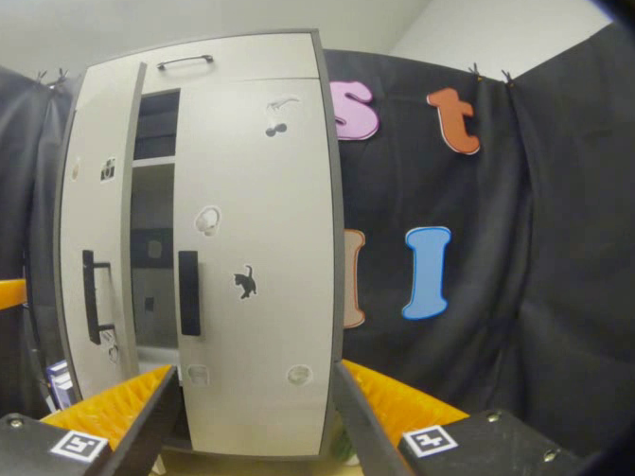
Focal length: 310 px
Q: How far does the camera sit from point [202, 42]?
A: 476 millimetres from the camera.
Q: How far does the camera sit from point [421, 123]?
A: 898 millimetres from the camera.
Q: How far does the camera sit from point [193, 18]?
A: 1384 millimetres from the camera.
Q: How far does the camera sit from point [8, 331]?
A: 476 millimetres from the camera.
Q: How far does the camera sit from point [465, 193]?
A: 915 millimetres from the camera.
